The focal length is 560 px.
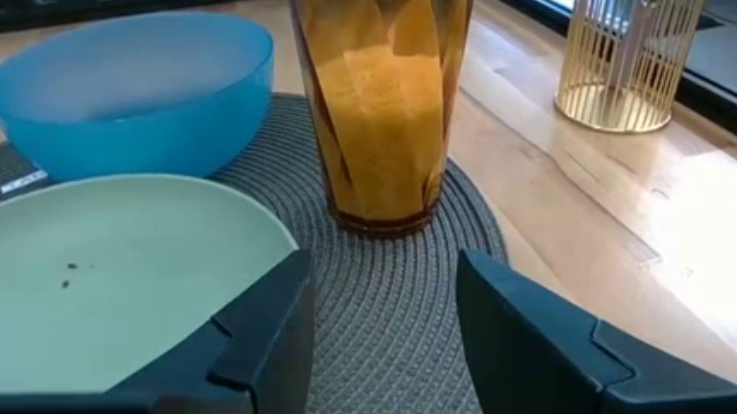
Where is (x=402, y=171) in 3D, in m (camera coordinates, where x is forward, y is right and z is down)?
(0.276, 0.017, -0.017)

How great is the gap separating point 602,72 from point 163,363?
1.237 feet

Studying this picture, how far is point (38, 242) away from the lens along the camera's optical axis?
284 mm

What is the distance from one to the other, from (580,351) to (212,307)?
0.696ft

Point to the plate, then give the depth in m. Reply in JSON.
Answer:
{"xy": [58, 283], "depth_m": 0.271}

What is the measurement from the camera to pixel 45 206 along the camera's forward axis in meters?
0.288

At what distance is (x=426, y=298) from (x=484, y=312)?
174 mm

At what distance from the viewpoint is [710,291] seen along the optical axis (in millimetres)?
262

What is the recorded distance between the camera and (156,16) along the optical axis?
415 mm

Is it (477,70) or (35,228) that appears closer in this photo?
(35,228)

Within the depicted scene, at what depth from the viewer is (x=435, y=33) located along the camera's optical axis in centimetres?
23.3

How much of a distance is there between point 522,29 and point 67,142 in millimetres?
429

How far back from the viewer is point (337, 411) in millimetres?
217

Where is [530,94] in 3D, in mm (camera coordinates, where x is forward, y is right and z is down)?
(432, 125, -87)

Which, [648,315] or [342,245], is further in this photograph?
[342,245]

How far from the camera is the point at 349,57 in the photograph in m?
0.235

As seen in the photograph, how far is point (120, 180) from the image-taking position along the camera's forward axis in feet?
0.960

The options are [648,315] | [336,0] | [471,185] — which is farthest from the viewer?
[471,185]
